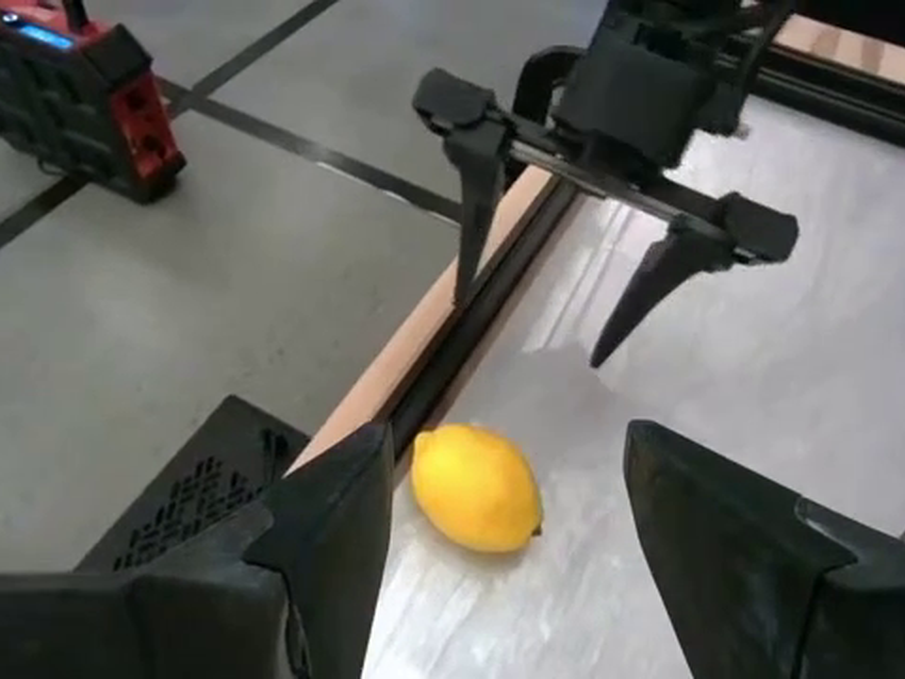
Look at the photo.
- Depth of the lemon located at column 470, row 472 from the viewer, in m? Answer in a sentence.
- In camera coordinates, the lemon located at column 470, row 472 has a depth of 0.273 metres.
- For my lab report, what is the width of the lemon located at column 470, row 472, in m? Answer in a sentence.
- For the lemon located at column 470, row 472, the width is 0.056 metres.
